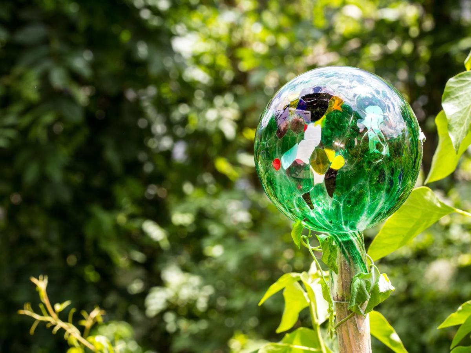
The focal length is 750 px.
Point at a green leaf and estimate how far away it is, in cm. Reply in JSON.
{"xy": [292, 306], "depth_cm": 61.3}
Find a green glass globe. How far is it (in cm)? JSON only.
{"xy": [338, 150], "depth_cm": 49.8}
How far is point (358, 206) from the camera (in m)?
0.509
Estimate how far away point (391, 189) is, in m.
0.511
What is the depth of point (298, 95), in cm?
51.6
